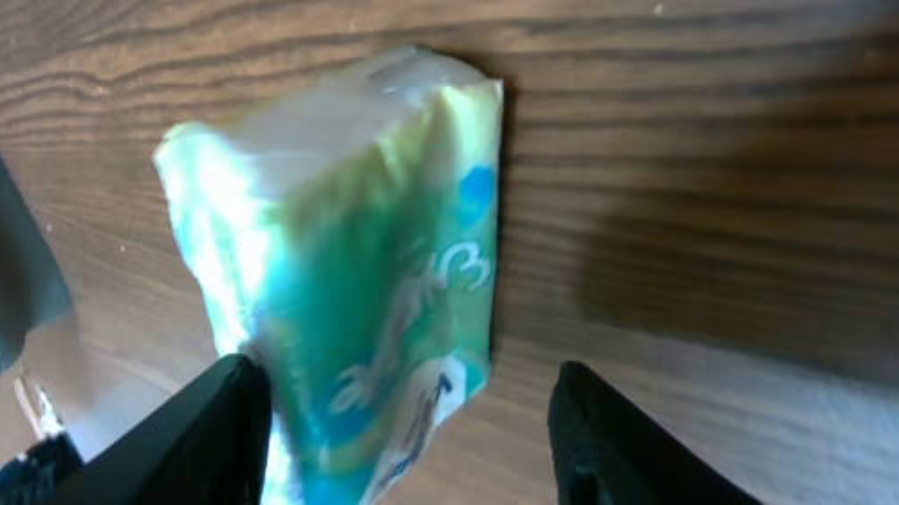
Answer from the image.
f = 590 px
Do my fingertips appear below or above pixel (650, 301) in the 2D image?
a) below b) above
a
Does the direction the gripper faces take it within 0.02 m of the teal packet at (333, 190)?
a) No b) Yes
a
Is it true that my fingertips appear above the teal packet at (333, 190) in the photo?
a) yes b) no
b
